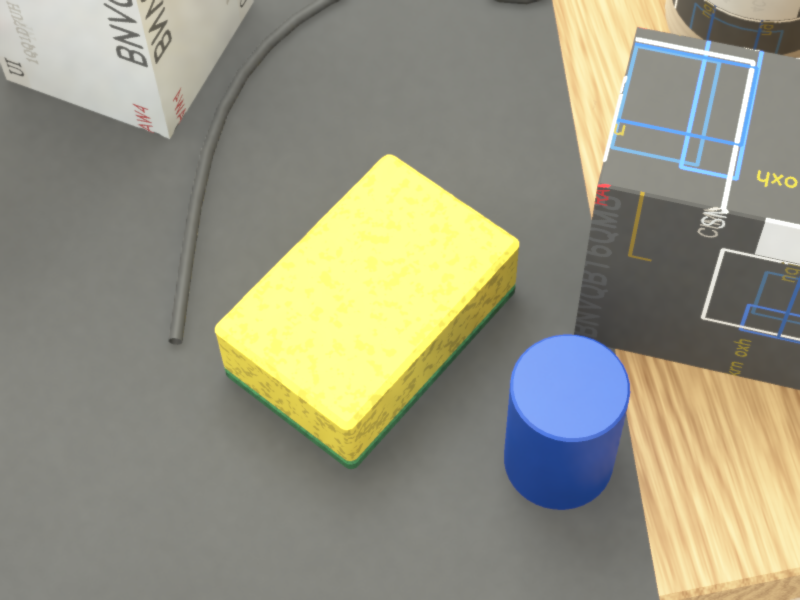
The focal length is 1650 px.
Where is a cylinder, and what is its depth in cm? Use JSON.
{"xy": [565, 421], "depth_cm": 50.9}
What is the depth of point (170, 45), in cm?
60.1
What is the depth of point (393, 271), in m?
0.562
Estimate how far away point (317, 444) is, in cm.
56.6
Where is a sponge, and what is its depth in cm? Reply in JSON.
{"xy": [368, 309], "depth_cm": 55.5}
